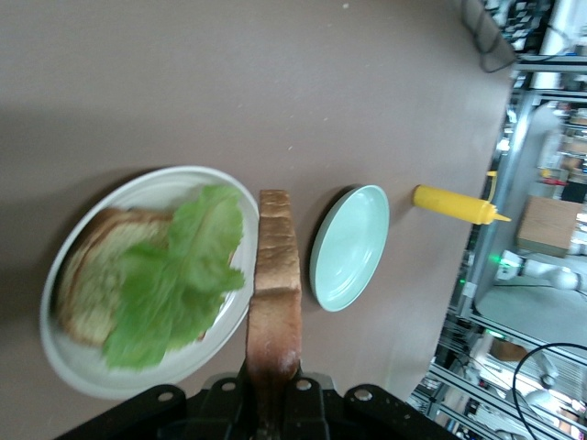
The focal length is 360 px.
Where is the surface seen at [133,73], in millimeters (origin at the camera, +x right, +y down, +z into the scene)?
(-115, -106, 249)

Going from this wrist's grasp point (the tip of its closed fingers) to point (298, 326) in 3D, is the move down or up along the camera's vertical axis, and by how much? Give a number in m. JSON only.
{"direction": "up", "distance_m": 0.026}

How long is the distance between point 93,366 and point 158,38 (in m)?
0.252

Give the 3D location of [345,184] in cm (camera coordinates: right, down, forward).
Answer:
(7.1, -5.7, 51.4)

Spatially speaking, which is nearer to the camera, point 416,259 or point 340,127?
point 340,127

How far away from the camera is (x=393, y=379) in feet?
3.517

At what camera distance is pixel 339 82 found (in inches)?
17.08

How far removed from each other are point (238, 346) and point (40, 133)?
30.8 centimetres

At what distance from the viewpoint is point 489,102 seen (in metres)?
1.004

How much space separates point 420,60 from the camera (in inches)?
23.13

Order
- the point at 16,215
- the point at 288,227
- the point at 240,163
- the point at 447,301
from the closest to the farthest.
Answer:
the point at 288,227, the point at 16,215, the point at 240,163, the point at 447,301

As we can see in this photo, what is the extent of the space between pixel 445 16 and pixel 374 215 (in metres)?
0.370

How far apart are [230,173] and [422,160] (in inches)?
19.81

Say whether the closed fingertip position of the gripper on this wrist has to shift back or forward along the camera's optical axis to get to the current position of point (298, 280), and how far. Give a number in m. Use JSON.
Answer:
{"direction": "back", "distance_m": 0.024}

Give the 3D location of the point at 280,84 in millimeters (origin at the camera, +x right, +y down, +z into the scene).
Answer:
(-16, -141, 359)

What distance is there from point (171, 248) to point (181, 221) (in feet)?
0.075

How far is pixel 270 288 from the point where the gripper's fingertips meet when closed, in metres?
0.049

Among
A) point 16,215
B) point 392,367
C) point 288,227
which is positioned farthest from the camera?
point 392,367

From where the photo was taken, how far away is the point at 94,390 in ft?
0.881

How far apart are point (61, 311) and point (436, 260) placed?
1001mm

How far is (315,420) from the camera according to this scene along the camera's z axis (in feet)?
0.302

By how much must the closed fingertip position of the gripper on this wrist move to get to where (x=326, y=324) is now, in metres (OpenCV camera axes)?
(0.062, 0.106, 0.436)

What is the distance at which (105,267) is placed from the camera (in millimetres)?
250

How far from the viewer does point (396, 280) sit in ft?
2.700

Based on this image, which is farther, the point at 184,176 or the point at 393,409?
the point at 184,176

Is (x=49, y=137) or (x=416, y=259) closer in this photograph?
(x=49, y=137)

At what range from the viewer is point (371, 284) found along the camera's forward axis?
0.701m
